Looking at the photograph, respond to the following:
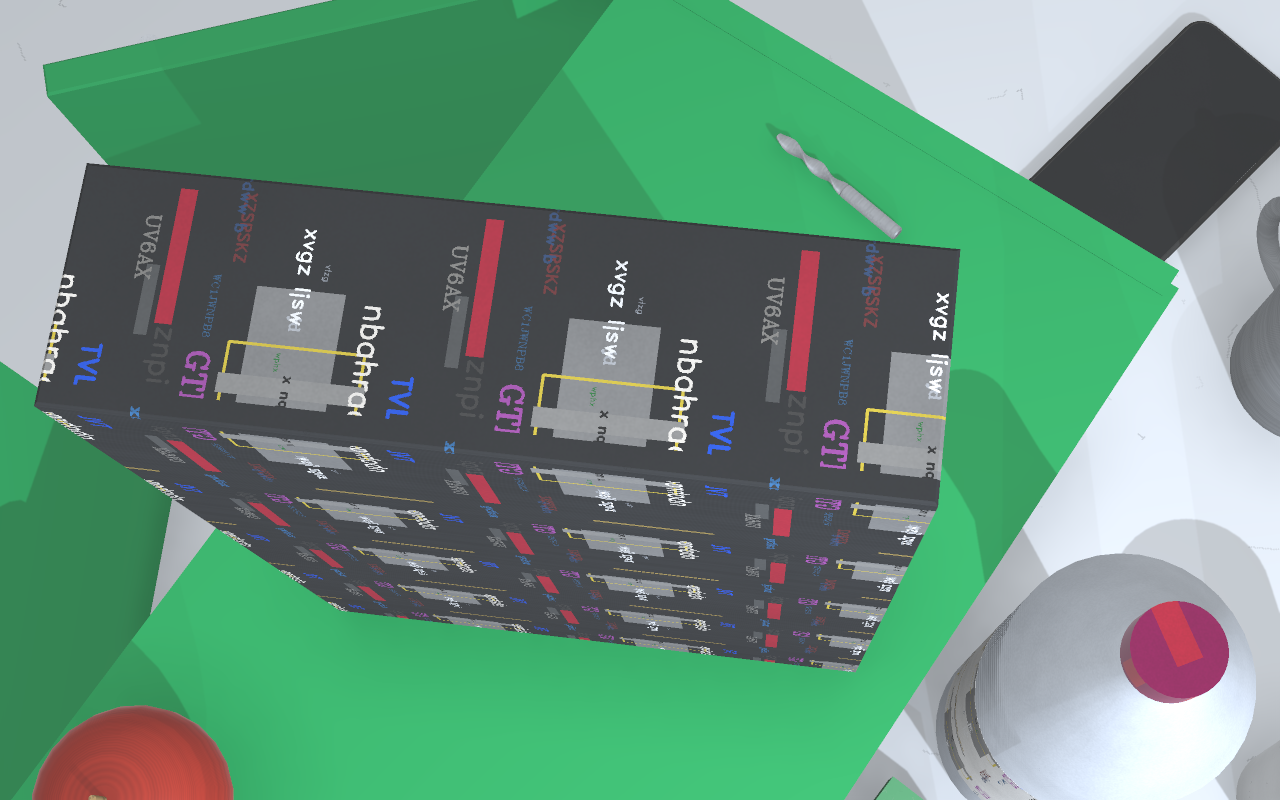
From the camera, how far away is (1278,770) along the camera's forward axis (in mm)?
748

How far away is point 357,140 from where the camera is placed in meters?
0.816

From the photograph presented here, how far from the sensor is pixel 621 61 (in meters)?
0.706

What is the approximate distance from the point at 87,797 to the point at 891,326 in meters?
0.346

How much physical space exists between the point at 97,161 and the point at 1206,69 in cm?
58.2

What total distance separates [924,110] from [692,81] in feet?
0.898

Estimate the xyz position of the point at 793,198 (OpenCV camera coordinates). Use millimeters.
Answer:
(58, -76, 687)

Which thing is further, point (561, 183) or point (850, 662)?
point (561, 183)

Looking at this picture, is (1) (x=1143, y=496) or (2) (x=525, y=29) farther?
(1) (x=1143, y=496)

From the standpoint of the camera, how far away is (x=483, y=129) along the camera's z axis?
83.3cm

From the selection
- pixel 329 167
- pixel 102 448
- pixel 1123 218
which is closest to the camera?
pixel 102 448

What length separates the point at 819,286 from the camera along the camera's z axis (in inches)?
14.64

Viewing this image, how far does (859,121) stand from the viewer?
694 mm

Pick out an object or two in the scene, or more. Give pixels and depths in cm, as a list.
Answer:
- box (518, 405): 36.9 cm

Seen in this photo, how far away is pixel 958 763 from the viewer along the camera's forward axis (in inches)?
31.64

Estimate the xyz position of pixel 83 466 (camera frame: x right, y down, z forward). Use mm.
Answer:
(-243, 29, 791)

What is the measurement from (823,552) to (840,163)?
297mm

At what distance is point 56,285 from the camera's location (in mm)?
946
